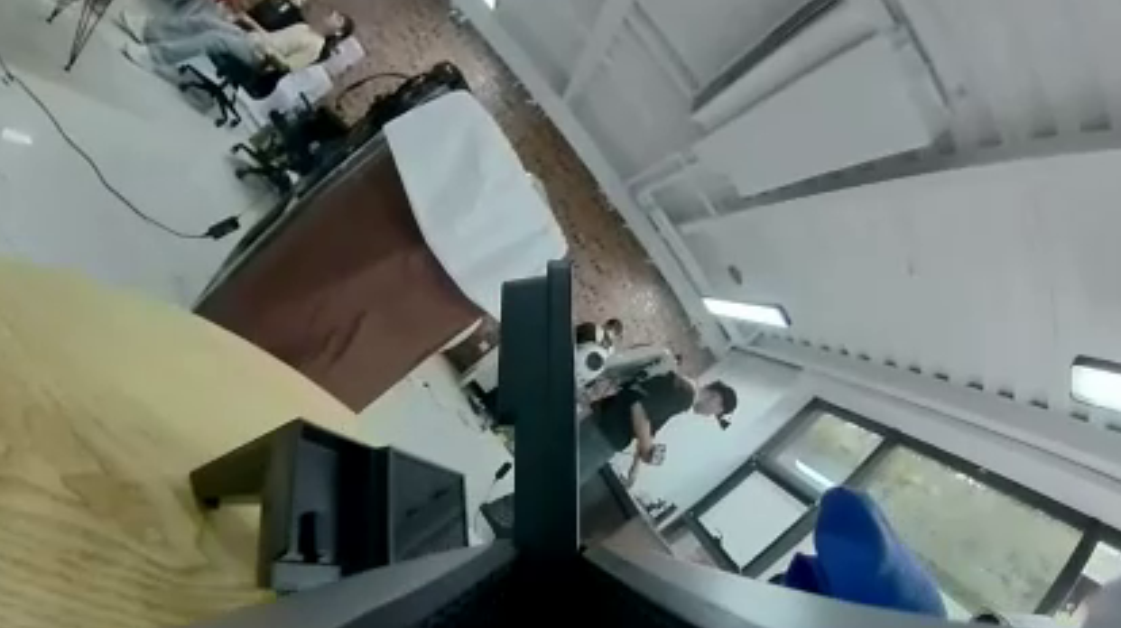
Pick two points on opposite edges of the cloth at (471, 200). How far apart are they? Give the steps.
Physical span ~ 22.4 cm
Opposite edges: (422, 232), (522, 168)
Span in the image = sqrt((522 - 422)**2 + (232 - 168)**2) = 119 px
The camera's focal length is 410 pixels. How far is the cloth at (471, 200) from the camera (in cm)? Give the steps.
Distance from the camera = focal length * physical span / span in the image = 410 * 22.4 / 119 = 77.2 cm
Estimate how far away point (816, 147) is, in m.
1.725
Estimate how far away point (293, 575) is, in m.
0.125
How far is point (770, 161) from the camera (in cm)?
208.2
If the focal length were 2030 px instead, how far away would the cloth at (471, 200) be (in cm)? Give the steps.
Distance from the camera = focal length * physical span / span in the image = 2030 * 22.4 / 119 = 382.1 cm
